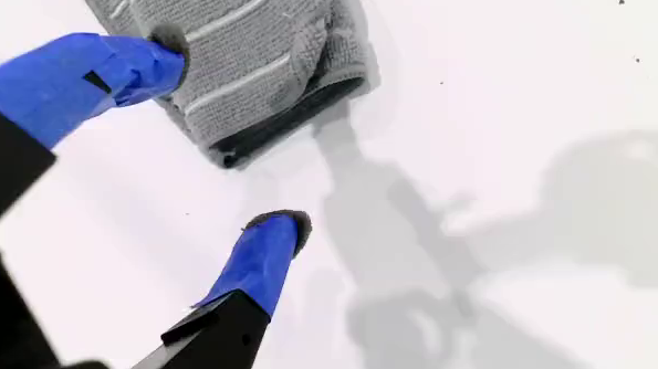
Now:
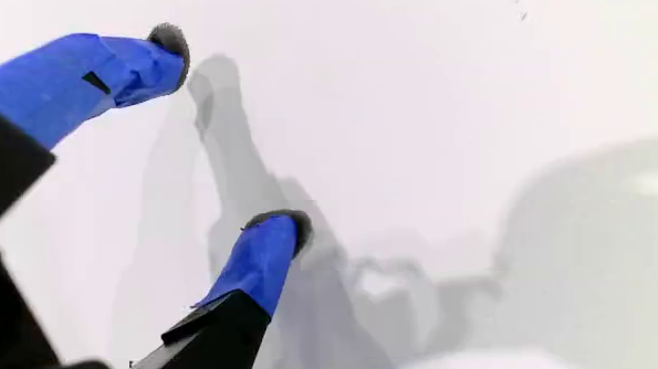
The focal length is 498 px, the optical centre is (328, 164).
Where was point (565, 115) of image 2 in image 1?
out of view
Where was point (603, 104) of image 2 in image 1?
out of view
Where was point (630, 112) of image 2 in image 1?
out of view
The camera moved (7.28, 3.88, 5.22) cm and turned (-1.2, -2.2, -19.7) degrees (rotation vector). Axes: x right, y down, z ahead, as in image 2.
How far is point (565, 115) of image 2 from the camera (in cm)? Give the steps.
In image 1: out of view, so can't triangulate
Depth ~ 11.0 cm
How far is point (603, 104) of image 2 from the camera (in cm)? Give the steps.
In image 1: out of view, so can't triangulate
Depth ~ 10.7 cm
